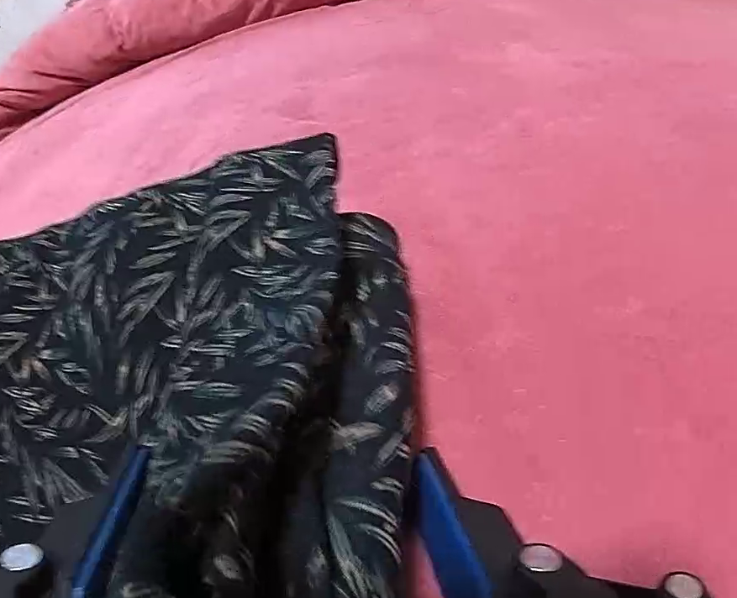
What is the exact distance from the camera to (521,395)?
0.144m

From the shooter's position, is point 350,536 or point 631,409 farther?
point 631,409

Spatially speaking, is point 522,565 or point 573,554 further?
point 573,554

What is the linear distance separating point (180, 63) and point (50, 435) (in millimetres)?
681

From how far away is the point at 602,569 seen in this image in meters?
0.101

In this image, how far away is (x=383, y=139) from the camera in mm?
293

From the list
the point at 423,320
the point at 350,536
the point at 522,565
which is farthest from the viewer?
the point at 423,320

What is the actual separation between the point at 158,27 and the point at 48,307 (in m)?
0.780

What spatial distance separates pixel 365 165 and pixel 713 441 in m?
0.212

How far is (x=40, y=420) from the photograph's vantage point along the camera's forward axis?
0.133 metres

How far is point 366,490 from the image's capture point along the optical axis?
4.23 inches

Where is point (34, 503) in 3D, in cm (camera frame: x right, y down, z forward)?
(-9.3, 5.8, 11.6)

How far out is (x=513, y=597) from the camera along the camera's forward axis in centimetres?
7.1

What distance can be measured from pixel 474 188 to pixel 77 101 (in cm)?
72.8

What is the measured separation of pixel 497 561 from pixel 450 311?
105 millimetres

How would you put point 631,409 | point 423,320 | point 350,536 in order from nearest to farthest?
point 350,536
point 631,409
point 423,320

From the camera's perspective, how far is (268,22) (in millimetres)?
742

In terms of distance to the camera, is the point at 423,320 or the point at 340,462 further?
the point at 423,320

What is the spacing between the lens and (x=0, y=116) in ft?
2.547

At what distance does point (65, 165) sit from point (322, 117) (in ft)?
0.896

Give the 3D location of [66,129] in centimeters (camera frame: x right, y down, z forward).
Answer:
(-37.1, -22.3, 55.4)

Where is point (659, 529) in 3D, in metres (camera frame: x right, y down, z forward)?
(0.074, 0.054, 0.104)

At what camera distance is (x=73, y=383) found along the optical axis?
0.139 metres
